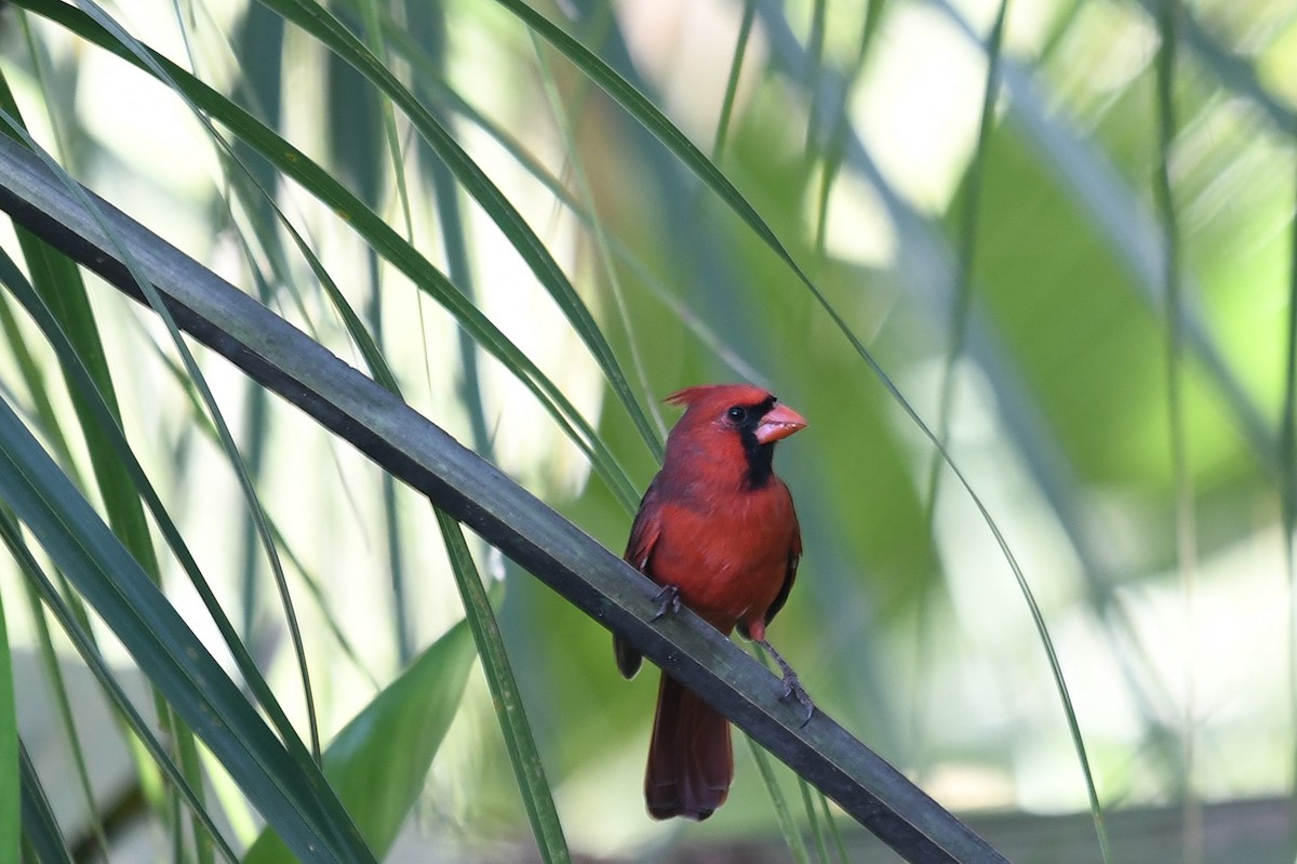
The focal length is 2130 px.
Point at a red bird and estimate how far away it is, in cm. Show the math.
Pixel: (714, 571)
Opposite edges: (683, 816), (738, 384)
Apparent size = sqrt((738 - 683)**2 + (816 - 384)**2) = 435 px
True size ~ 20.0 cm
Distance = focal length * true size / apparent size = 2130 * 20.0 / 435 = 97.9 cm
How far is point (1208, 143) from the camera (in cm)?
109.4
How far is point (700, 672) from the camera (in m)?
0.65
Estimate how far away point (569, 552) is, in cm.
61.8
